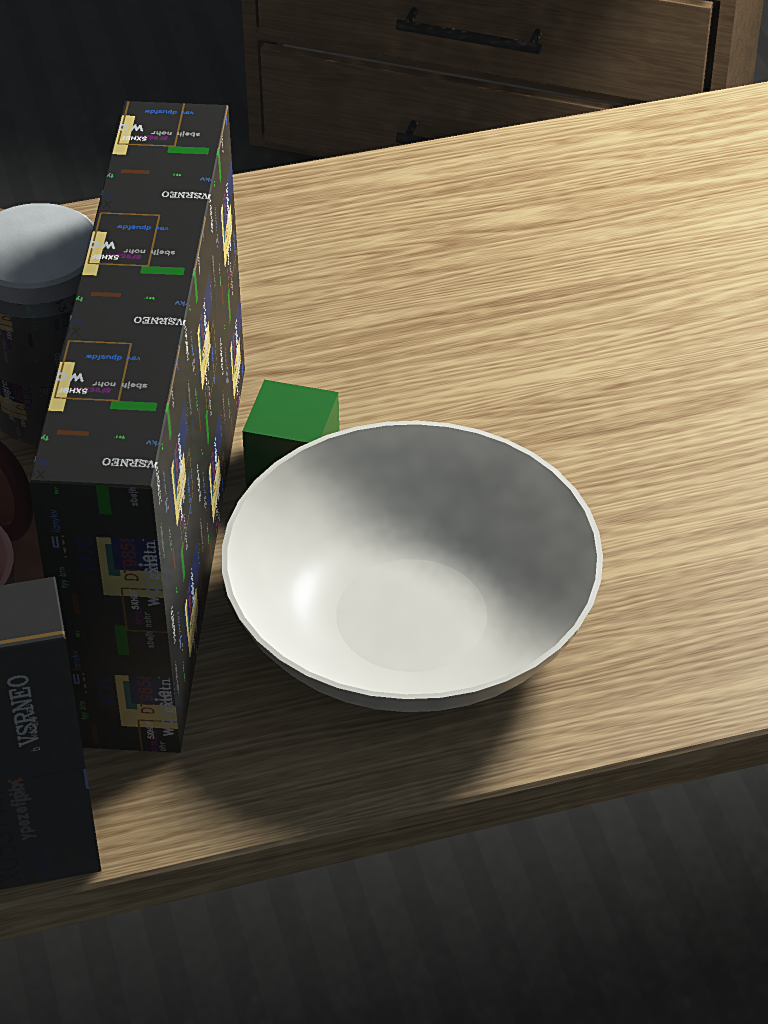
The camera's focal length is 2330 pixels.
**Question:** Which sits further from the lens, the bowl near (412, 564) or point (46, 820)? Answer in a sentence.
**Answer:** The bowl near (412, 564) is the more distant one.

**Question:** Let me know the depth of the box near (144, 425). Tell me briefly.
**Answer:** About 1.06 m from the camera.

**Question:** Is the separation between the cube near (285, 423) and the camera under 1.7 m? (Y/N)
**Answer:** Y

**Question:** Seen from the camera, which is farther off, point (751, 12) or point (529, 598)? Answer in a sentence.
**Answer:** Point (751, 12) is further away.

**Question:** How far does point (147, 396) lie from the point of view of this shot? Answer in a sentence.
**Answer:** Its depth is about 1.08 m.

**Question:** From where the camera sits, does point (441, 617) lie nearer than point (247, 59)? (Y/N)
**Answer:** Y

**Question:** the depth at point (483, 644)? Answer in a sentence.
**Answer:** It's roughly 1.22 m from the lens.

